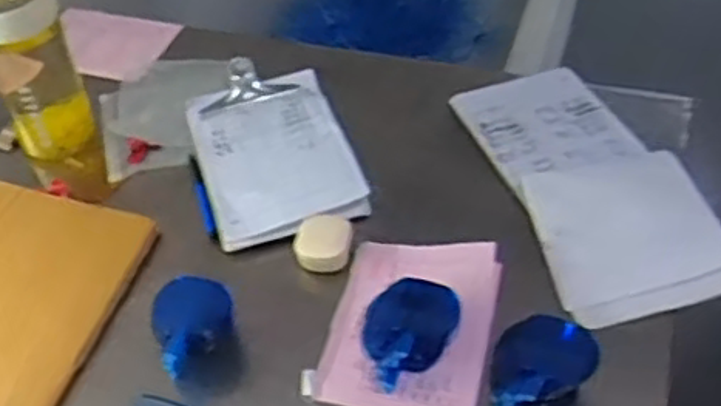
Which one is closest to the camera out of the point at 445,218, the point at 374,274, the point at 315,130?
the point at 374,274

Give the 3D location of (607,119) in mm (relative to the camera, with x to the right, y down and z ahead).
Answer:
(265, -90, 946)

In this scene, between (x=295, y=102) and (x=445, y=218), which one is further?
(x=445, y=218)

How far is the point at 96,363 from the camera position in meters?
0.77

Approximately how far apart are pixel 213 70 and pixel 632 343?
0.53m

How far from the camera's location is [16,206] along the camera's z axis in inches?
33.31

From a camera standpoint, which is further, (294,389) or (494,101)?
(494,101)

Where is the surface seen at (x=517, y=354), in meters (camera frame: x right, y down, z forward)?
(0.128, 0.123, 0.722)

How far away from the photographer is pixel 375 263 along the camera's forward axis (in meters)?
0.81

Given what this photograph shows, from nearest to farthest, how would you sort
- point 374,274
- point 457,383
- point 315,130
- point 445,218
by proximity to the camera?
point 457,383
point 374,274
point 315,130
point 445,218

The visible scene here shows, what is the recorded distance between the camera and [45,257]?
2.645 ft

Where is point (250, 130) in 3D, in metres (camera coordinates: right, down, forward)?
(-0.117, -0.077, 0.918)

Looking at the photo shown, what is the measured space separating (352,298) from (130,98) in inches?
15.44

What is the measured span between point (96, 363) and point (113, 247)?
4.45 inches

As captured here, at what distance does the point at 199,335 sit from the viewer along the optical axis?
0.75 meters

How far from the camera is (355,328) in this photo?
75.4 centimetres

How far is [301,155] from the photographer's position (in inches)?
34.71

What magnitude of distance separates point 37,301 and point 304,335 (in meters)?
0.25

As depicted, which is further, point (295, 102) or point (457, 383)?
point (295, 102)

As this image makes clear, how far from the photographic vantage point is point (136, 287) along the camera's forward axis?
806 millimetres

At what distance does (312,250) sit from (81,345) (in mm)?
223

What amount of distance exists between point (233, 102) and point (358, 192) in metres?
0.20

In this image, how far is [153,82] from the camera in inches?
39.40
